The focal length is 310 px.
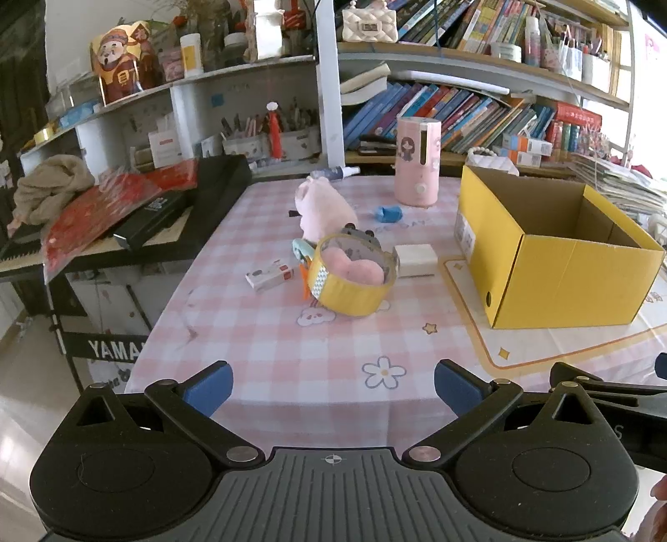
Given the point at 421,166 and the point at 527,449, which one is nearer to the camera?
the point at 527,449

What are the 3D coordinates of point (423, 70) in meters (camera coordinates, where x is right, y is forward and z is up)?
(0.233, 0.653, 0.572)

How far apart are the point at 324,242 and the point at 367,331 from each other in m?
0.105

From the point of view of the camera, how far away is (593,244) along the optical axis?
0.231 meters

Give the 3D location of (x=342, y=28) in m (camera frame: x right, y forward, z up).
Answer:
(0.016, 0.514, 0.574)

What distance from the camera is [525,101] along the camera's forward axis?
2.121 feet

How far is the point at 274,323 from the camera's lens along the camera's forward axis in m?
0.333

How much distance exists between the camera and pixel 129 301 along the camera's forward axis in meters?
1.018

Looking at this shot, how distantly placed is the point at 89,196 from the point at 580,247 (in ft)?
3.356

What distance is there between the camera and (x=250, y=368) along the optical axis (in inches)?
11.27

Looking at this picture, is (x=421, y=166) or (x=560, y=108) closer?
(x=421, y=166)

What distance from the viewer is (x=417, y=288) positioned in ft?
1.206

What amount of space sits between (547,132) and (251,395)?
3.191ft

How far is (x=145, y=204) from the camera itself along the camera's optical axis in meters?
0.538

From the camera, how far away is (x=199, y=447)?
0.060m

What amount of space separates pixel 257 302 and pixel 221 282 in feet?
0.245

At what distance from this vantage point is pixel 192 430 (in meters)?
0.064

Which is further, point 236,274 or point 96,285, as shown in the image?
point 96,285

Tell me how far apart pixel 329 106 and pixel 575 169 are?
2.282 feet

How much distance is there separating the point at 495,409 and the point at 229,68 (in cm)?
83.2

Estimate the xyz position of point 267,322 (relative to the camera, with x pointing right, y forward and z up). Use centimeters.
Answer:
(-7.5, 33.6, -3.8)

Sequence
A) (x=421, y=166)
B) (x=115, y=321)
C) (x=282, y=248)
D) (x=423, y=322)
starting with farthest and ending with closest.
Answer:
(x=115, y=321) > (x=421, y=166) > (x=282, y=248) > (x=423, y=322)

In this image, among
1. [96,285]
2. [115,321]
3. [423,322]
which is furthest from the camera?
[115,321]
